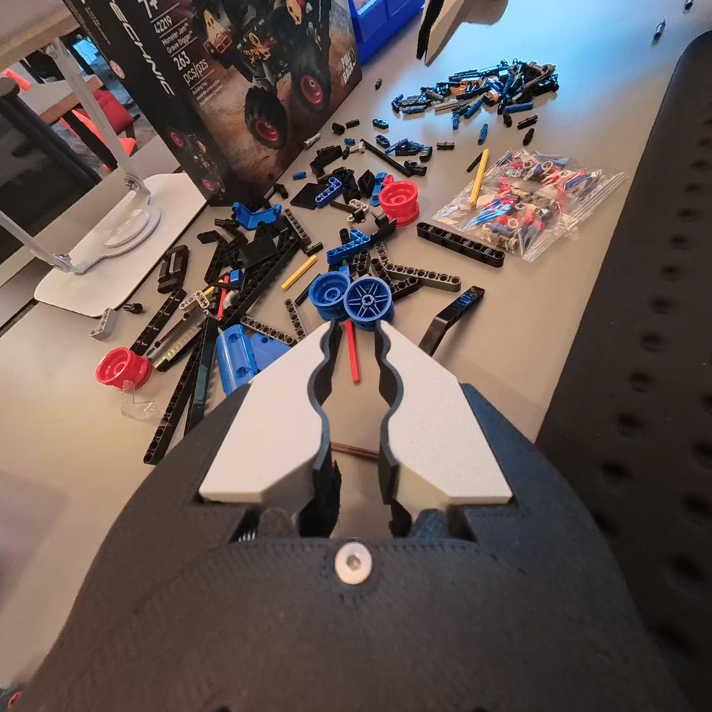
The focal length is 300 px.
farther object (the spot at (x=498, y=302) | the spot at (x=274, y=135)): spot at (x=274, y=135)
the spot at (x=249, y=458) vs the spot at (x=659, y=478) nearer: spot at (x=249, y=458)
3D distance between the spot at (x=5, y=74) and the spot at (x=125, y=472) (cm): 483.3
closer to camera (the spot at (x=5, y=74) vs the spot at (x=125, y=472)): spot at (x=125, y=472)
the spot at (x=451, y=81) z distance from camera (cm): 32.6
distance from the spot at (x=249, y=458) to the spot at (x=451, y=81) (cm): 43.2
